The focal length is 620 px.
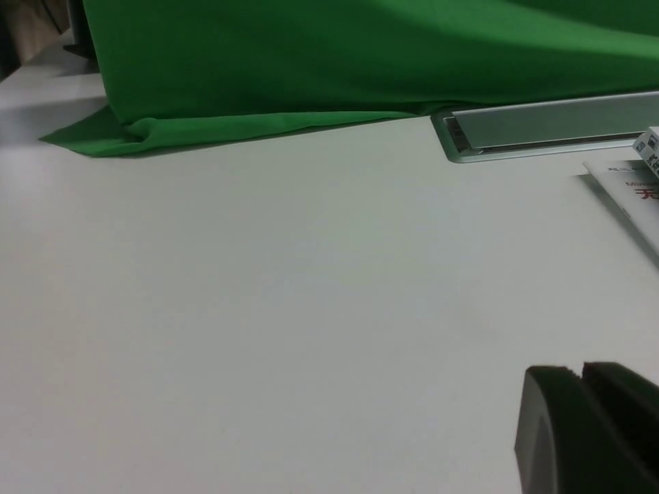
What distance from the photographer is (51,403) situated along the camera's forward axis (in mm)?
349

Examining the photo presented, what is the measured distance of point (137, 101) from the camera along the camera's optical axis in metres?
0.61

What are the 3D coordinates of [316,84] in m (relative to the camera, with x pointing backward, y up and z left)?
(-0.605, 0.158, 0.013)

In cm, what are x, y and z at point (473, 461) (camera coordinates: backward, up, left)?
(-28.0, -9.8, -6.5)

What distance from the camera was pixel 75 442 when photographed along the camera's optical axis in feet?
1.06

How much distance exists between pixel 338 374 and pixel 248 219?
0.19 m

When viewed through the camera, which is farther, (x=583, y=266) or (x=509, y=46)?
(x=509, y=46)

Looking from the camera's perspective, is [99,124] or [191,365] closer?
[191,365]

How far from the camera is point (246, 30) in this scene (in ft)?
1.87

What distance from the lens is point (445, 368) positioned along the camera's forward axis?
13.00 inches

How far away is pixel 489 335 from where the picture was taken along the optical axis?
34.6 centimetres

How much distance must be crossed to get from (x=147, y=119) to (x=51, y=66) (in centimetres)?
43.7

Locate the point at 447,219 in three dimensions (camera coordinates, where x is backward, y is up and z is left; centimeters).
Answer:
(-45.2, 2.0, -8.6)

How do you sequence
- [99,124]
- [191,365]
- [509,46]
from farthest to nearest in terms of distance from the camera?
1. [99,124]
2. [509,46]
3. [191,365]

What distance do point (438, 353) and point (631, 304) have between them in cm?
11.6

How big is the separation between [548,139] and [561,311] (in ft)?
0.77

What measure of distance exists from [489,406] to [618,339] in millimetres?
85

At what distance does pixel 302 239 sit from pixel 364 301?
0.295 feet

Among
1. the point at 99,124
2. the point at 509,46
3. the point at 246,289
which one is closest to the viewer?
the point at 246,289

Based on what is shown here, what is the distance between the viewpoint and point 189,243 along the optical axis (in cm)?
47.1

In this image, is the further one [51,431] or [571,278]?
[571,278]

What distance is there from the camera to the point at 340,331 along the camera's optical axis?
0.36 m

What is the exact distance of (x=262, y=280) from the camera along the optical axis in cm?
42.0
